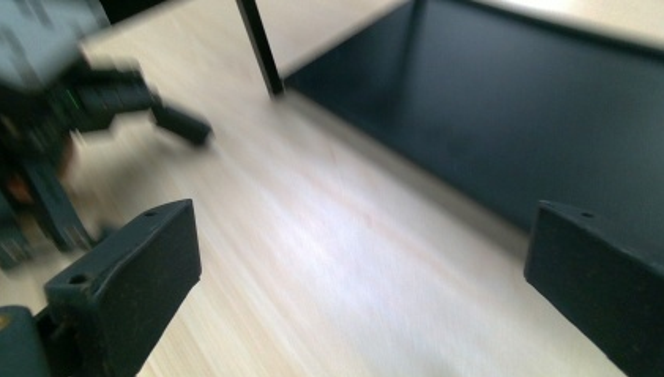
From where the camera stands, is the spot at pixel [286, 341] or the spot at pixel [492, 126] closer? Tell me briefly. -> The spot at pixel [286, 341], it seems.
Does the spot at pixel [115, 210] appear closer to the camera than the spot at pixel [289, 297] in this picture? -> no
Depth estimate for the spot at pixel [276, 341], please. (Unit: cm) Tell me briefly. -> Maybe 18.2cm.
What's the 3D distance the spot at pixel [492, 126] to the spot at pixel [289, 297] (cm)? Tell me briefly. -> Roughly 18.7cm.
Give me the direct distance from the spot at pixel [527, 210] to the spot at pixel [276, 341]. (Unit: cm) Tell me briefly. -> Just about 16.5cm.
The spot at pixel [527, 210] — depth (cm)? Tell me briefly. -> Depth: 20.7cm.
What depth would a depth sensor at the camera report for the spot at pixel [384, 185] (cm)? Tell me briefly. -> Roughly 23.7cm.
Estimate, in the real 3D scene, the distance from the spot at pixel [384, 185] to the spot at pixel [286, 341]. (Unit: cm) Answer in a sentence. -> The distance is about 11.7cm.
